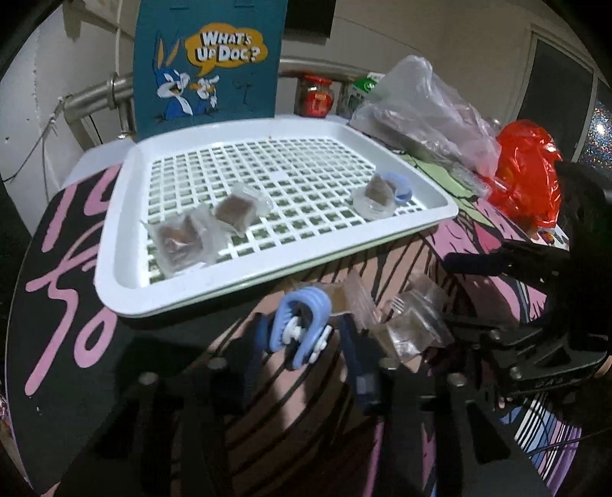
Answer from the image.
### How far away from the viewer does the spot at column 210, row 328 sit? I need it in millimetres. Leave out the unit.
126

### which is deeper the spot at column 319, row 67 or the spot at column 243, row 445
spot at column 319, row 67

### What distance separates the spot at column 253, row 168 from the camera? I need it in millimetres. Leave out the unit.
233

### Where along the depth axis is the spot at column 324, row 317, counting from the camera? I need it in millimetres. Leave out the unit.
103

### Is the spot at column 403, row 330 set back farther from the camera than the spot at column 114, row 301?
Yep.

